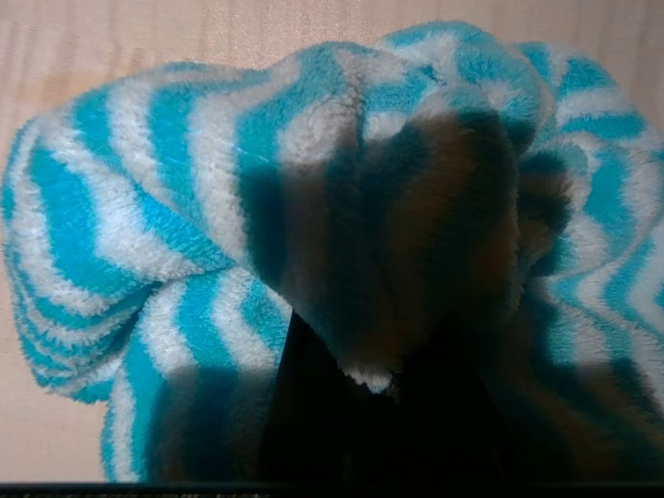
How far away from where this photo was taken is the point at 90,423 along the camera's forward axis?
19.0cm

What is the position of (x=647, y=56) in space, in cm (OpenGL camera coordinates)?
(11.6, 7.1, -16.4)

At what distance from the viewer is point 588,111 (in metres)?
0.129

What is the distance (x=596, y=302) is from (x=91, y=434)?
0.659 feet

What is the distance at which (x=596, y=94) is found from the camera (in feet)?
0.423

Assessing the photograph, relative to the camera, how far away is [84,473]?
0.193m

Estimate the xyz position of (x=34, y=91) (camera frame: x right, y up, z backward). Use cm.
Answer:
(-12.2, 6.4, -17.9)

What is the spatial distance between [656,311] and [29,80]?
23.7cm

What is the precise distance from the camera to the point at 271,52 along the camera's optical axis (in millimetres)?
173

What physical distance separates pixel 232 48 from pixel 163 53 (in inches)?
1.10

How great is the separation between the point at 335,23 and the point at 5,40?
0.437ft

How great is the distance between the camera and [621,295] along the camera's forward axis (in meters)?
0.123

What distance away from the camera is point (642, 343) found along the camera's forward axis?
11.5 cm

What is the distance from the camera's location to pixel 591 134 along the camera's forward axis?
0.127 metres

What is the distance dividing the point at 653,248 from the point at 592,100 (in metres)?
0.045

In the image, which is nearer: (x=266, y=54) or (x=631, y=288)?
(x=631, y=288)

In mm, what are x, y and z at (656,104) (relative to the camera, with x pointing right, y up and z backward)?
(120, 54, -166)

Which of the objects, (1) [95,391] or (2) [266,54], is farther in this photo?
(2) [266,54]

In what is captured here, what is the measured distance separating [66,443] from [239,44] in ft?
0.609

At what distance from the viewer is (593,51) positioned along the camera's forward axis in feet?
0.542
